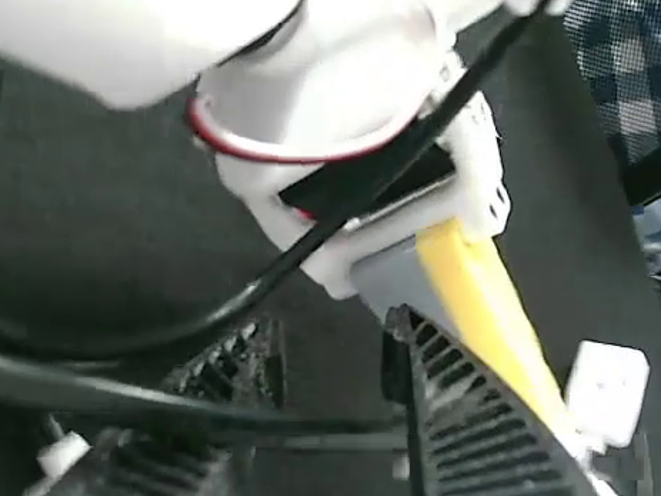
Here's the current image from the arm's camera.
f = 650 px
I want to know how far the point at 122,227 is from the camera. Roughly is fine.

0.22m

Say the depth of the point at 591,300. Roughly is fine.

0.40m

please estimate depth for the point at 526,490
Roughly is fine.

0.09m

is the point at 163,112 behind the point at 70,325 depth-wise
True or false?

true

